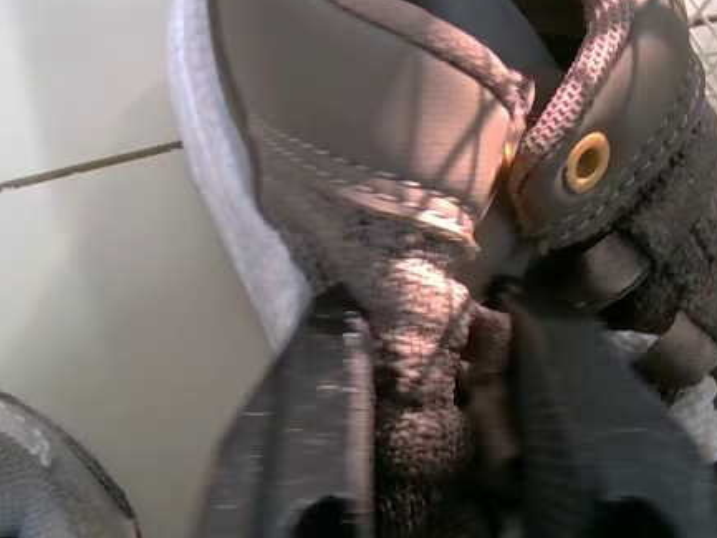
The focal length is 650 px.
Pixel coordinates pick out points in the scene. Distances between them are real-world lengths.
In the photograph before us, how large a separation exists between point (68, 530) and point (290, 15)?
8.7cm

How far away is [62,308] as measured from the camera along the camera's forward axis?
0.15 metres

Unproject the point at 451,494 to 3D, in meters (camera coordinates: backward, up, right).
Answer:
(-0.076, -0.026, 0.011)

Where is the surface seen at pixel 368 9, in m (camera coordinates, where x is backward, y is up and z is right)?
(-0.075, 0.030, 0.001)

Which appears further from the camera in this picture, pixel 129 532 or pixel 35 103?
pixel 35 103

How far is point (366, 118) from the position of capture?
0.252 feet

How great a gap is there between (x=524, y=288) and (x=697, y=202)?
0.101 ft

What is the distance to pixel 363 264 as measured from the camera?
0.08 metres

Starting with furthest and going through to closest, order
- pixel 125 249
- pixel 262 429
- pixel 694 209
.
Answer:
pixel 125 249 > pixel 694 209 > pixel 262 429

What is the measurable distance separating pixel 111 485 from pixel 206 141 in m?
0.07

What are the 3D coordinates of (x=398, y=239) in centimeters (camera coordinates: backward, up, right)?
(-7.8, 0.4, 0.5)

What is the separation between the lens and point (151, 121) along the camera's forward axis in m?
0.17

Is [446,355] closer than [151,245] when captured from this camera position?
Yes

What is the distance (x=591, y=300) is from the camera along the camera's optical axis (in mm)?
93

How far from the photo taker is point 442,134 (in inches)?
2.98

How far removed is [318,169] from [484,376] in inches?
1.30

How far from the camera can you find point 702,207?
0.10 metres

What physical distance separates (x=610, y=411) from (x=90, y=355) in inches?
4.45

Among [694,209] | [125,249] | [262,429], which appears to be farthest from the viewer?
[125,249]

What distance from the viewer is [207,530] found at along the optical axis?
6.0 cm

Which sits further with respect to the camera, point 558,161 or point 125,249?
point 125,249

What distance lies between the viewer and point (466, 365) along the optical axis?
0.269 ft

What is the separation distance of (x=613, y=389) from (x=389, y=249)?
2.9cm
